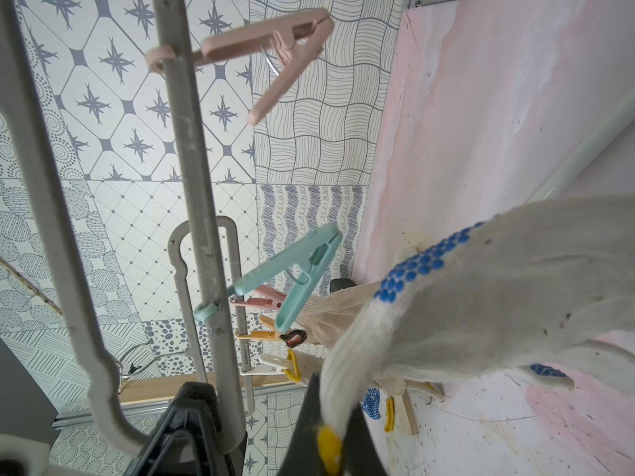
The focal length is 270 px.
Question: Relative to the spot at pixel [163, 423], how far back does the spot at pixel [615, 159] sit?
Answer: Around 3.8 cm.

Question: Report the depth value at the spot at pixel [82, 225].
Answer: Around 61.0 cm.

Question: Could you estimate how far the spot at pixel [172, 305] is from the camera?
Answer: Around 77.8 cm.

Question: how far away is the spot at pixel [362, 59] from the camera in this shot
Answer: Around 51.6 cm.

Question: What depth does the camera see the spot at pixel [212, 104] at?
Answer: Around 51.9 cm.

